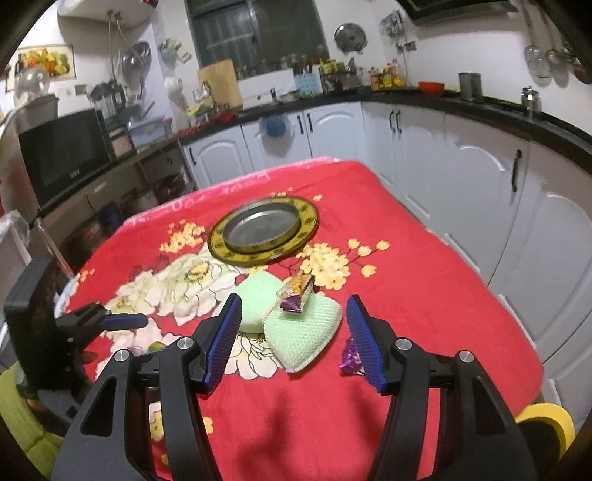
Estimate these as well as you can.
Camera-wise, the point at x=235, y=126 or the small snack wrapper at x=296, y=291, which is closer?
The small snack wrapper at x=296, y=291.
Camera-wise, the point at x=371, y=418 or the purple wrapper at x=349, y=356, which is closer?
The point at x=371, y=418.
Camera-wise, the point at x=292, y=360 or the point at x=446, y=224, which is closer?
The point at x=292, y=360.
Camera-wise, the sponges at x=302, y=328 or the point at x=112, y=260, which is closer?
The sponges at x=302, y=328.
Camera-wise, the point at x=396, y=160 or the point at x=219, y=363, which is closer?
The point at x=219, y=363.
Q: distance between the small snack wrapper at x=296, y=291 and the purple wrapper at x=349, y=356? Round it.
8 cm.
